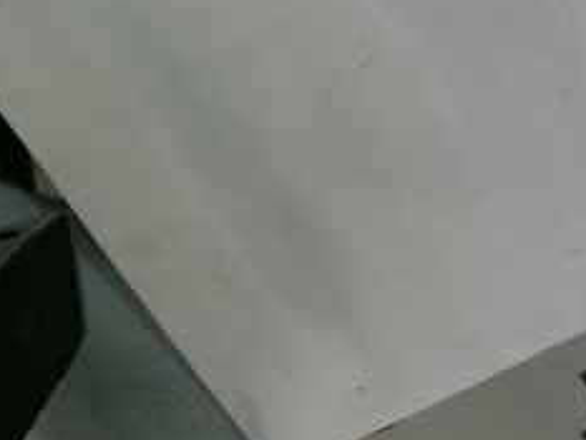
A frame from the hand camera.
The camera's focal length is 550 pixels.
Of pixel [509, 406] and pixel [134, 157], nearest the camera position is pixel [134, 157].
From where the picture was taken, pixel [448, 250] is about 161 mm away.
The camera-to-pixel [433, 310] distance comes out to 166 mm.
